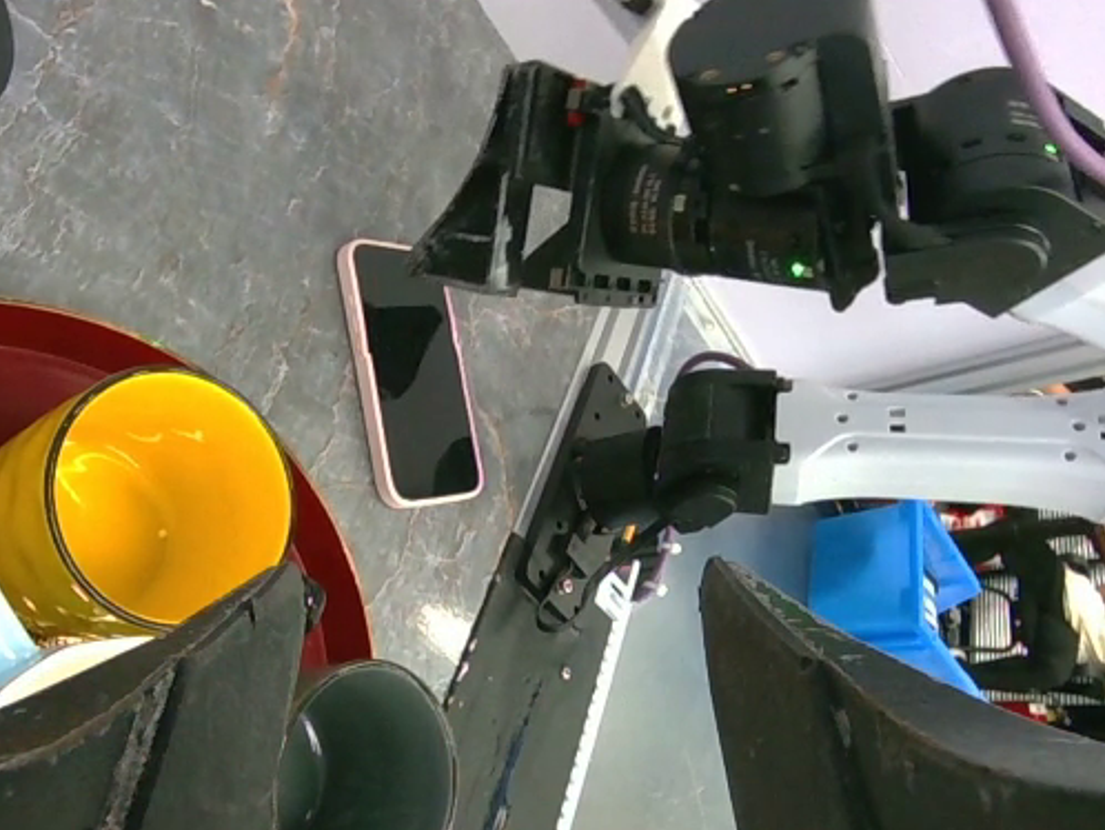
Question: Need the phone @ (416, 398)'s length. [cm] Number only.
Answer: 15.4

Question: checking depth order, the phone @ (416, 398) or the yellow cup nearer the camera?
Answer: yellow cup

